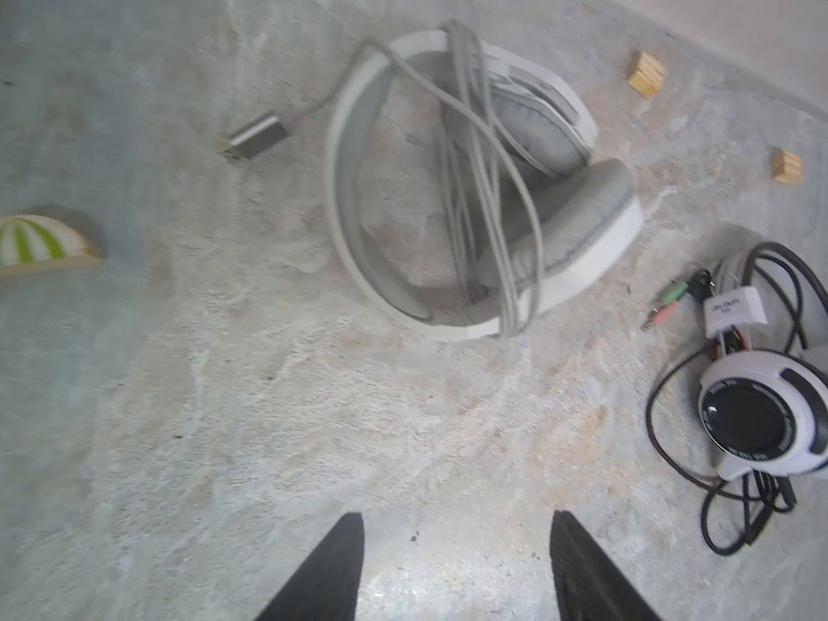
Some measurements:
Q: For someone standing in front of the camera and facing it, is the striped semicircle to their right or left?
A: Right
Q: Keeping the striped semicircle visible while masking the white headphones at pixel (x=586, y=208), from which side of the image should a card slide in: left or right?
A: Right
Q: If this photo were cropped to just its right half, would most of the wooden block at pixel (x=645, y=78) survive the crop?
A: Yes
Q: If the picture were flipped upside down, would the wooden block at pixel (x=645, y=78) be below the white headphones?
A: Yes
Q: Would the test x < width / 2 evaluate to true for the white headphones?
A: No
